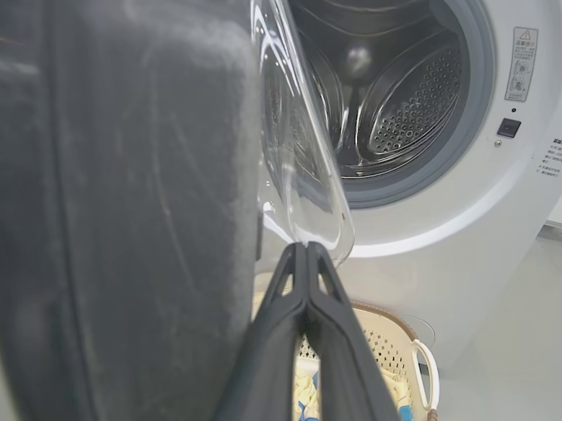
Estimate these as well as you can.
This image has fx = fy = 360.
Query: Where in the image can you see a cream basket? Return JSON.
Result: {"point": [383, 342]}
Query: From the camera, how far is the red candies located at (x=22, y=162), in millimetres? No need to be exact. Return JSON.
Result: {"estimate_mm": null}
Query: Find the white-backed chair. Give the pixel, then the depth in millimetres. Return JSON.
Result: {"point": null, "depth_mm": null}
